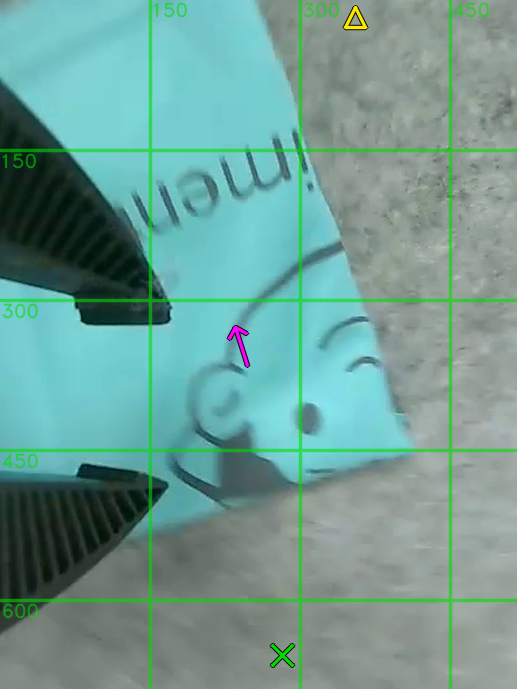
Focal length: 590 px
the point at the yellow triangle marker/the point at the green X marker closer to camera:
the point at the yellow triangle marker
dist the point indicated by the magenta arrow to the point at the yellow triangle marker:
10.4 cm
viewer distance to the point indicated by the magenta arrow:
20.5 cm
